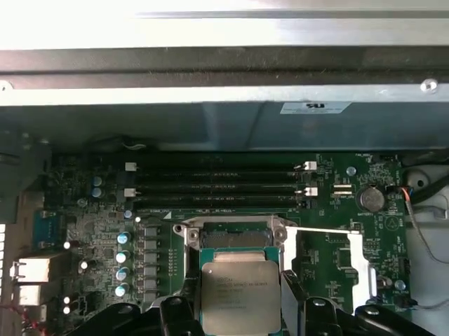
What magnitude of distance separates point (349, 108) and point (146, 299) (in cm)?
19.7

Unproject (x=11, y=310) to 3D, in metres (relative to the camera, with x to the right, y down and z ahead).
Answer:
(-0.152, 0.099, 0.195)

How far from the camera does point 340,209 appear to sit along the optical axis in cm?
23.1

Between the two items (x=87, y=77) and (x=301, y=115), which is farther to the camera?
(x=301, y=115)

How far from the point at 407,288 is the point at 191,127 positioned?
0.712 ft

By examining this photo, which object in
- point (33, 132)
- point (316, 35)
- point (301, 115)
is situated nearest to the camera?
point (316, 35)

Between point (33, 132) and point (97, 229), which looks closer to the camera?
point (33, 132)

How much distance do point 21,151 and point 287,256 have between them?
198 millimetres

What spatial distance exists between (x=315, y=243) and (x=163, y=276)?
0.417 ft

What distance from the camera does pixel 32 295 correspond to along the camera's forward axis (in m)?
0.198

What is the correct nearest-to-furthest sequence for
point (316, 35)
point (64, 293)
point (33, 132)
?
point (316, 35) → point (33, 132) → point (64, 293)

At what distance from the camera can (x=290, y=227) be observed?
21.9 cm

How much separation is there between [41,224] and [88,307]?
0.076 m

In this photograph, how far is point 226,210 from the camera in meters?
0.230

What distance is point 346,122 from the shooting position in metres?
0.153

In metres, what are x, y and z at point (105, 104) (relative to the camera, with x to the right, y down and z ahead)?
(-0.038, -0.022, 0.089)

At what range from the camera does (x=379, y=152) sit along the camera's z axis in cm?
23.6

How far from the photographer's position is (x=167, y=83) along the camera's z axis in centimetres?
8.8

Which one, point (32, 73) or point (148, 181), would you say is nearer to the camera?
point (32, 73)

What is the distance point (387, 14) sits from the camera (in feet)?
0.289

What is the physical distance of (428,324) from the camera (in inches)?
9.26

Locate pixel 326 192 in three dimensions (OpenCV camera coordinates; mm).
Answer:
(86, 18, 233)
